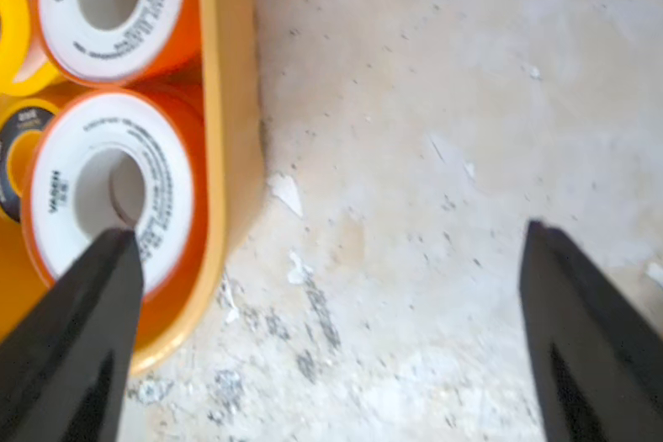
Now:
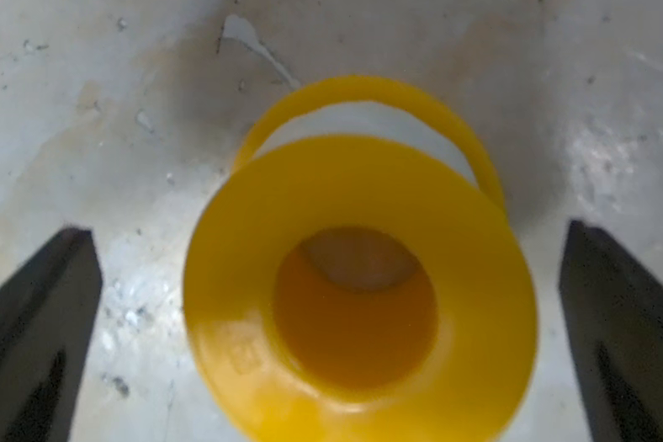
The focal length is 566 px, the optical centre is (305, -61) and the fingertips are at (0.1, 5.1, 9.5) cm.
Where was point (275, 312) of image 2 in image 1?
out of view
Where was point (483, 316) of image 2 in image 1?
out of view
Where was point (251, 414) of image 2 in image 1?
out of view
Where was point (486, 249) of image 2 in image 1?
out of view
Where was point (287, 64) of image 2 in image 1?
out of view
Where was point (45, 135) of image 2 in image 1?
[516, 288]
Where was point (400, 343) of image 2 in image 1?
out of view
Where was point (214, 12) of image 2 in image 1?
[644, 258]
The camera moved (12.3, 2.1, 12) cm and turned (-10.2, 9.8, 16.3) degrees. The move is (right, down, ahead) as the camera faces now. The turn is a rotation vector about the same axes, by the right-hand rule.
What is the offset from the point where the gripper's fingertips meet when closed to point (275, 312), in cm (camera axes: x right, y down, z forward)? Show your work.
In image 1: out of view, so can't triangulate
Depth by eye ≈ 9.5 cm
Right of the camera ≈ -0.5 cm
Down from the camera ≈ 5.9 cm
From the fingertips = (right, down, depth) - fingertips = (-0.5, 5.9, 9.5) - (0.1, 5.1, 9.5) = (-0.6, 0.8, 0.0) cm
If I closed now, would that point be between the fingertips? yes
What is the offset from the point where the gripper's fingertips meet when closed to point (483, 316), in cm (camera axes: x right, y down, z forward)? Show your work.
In image 1: out of view, so can't triangulate
Depth by eye ≈ 8.9 cm
Right of the camera ≈ 2.8 cm
Down from the camera ≈ 5.5 cm
From the fingertips = (right, down, depth) - fingertips = (2.8, 5.5, 8.9) - (0.1, 5.1, 9.5) = (2.7, 0.4, -0.6) cm
If I closed now, would that point be between the fingertips? maybe
